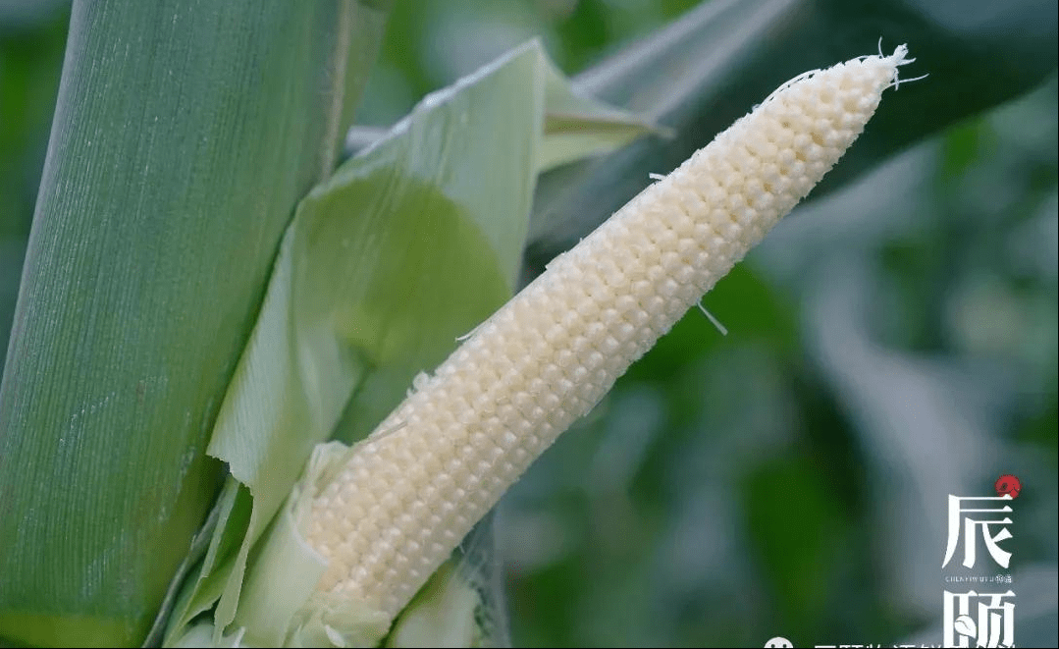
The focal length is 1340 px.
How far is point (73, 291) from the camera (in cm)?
20.8
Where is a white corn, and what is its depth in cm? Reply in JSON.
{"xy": [573, 338], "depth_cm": 20.8}
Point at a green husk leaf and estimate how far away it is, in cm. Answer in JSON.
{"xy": [385, 299], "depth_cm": 24.2}
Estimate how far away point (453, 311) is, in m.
0.24
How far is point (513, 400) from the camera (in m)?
0.21
